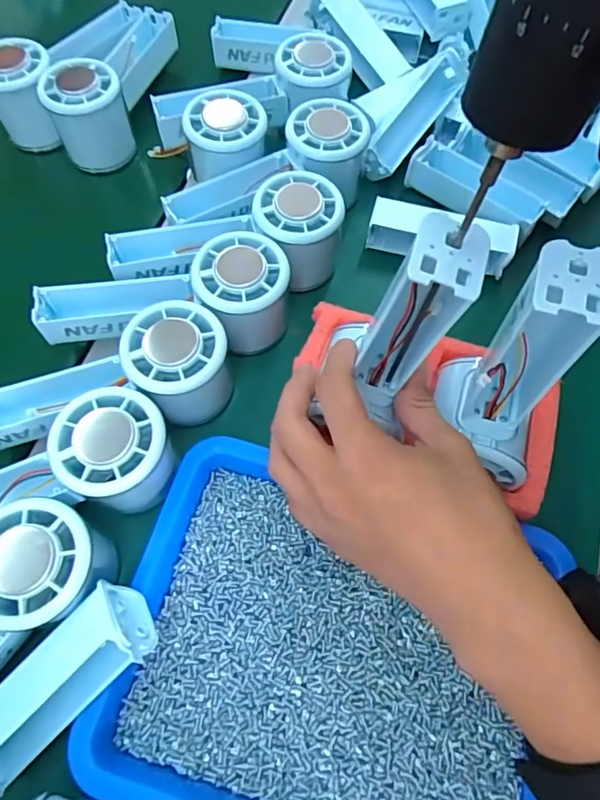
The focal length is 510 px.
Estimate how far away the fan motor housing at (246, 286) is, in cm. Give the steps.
Endpoints: (240, 231), (240, 355)
Real size ≈ 7.7 cm
Apparent size = 355 - 231 = 124 px
Depth = focal length · real size / apparent size = 510 · 7.7 / 124 = 31.7 cm
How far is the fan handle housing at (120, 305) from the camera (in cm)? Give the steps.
Endpoints: (31, 310), (191, 298)
Real size ≈ 10.0 cm
Apparent size = √((191 - 31)² + (310 - 298)²) = 160 px
Depth = focal length · real size / apparent size = 510 · 10.0 / 160 = 31.9 cm
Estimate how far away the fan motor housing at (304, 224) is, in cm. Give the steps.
Endpoints: (298, 170), (298, 292)
Real size ≈ 8.1 cm
Apparent size = 292 - 170 = 122 px
Depth = focal length · real size / apparent size = 510 · 8.1 / 122 = 33.9 cm
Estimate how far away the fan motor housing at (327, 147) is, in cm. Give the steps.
Endpoints: (346, 101), (346, 209)
Real size ≈ 7.6 cm
Apparent size = 209 - 101 = 108 px
Depth = focal length · real size / apparent size = 510 · 7.6 / 108 = 35.9 cm
